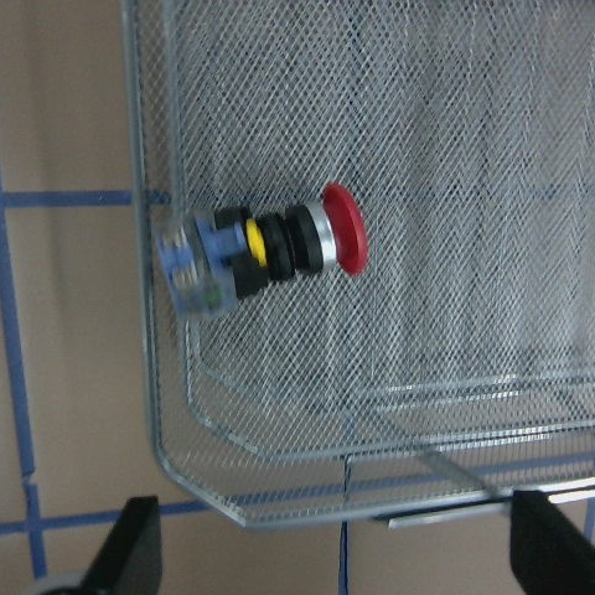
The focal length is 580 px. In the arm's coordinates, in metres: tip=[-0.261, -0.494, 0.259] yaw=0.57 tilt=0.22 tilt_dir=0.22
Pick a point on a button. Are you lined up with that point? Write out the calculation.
Button: pixel (263, 255)
Going straight down, the gripper lands at: (235, 321)
Error right in the image ≈ 0.013 m
Error up in the image ≈ 0.049 m
Image right, in the arm's axes = (cos(yaw), sin(yaw)) = (cos(0.57), sin(0.57)) = (0.842, 0.540)
Image up, in the arm's axes = (-sin(yaw), cos(yaw)) = (-0.540, 0.842)
Move = error right · image right + error up · image up = 0.013 · (0.842, 0.540) + 0.049 · (-0.540, 0.842) = (-0.016, 0.048) m
New position = tip + move = (-0.261, -0.494) + (-0.016, 0.048) = (-0.277, -0.446) m
Distance to move = √((-0.016)² + 0.048²) = 0.051 m
Lined up (within 0.02 m)? 0.051 ≥ 0.02, so no
